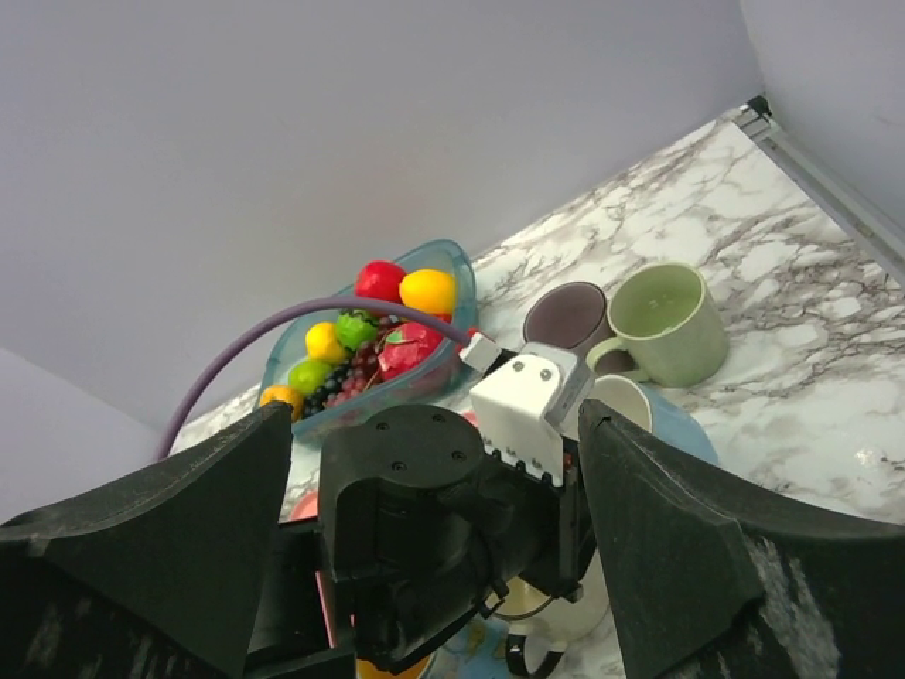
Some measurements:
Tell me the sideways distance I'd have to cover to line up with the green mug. Right by 206 mm.
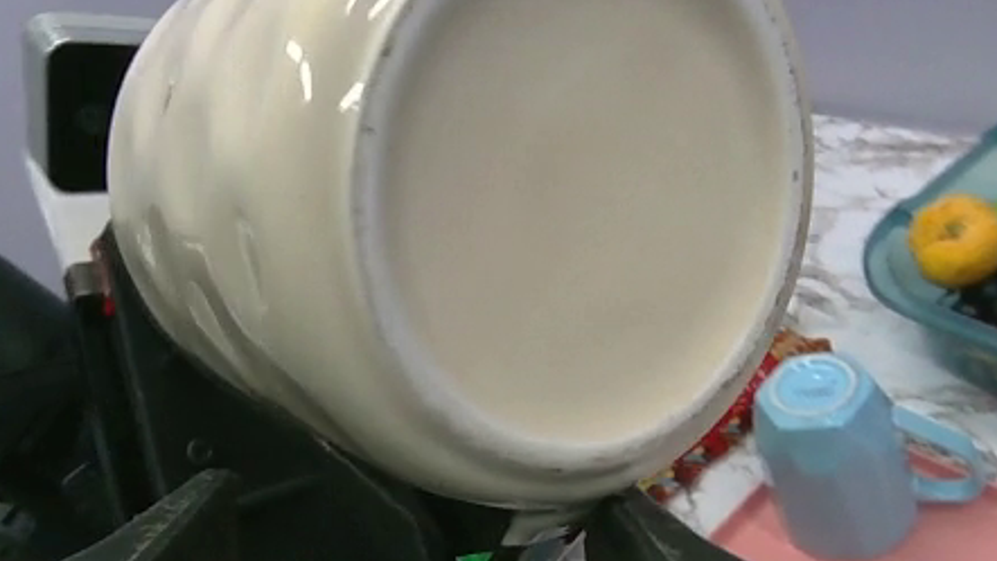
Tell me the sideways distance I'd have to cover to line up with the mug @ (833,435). Right by 213 mm.
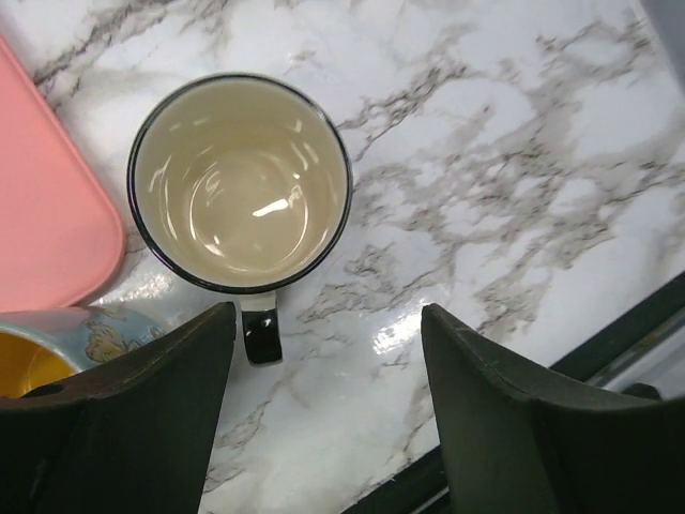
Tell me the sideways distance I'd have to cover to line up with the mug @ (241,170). Left by 56 mm.
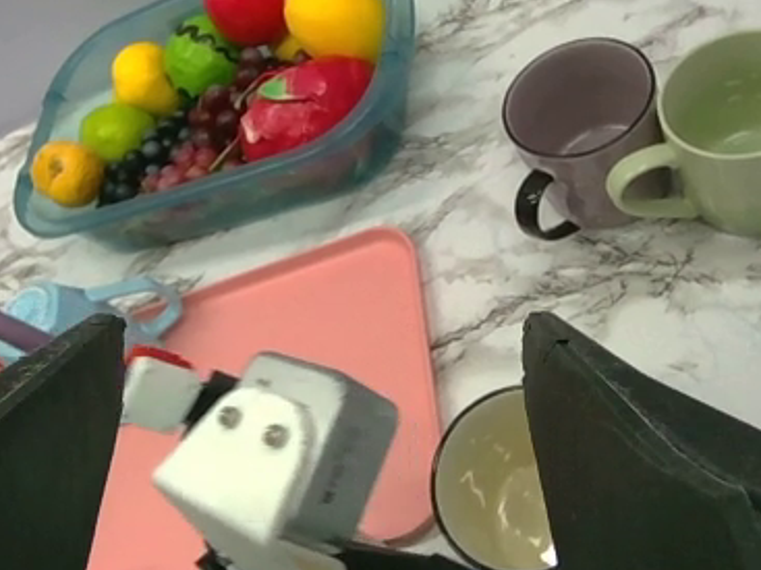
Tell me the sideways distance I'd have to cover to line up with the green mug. Right by 236 mm.
